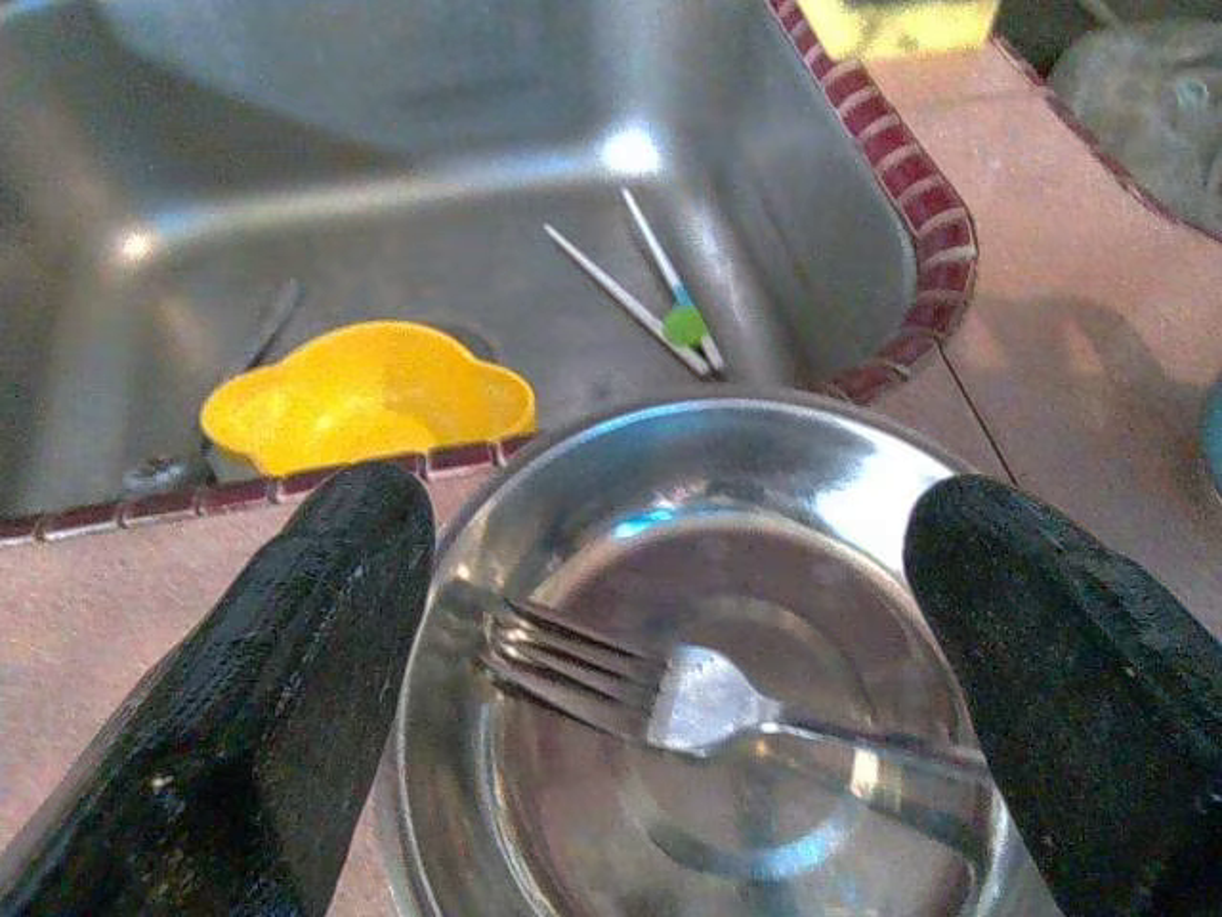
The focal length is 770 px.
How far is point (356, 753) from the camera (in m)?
0.077
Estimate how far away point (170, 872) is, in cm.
5.5
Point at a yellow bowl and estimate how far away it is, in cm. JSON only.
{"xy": [371, 390], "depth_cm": 38.9}
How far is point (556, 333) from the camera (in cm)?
44.9
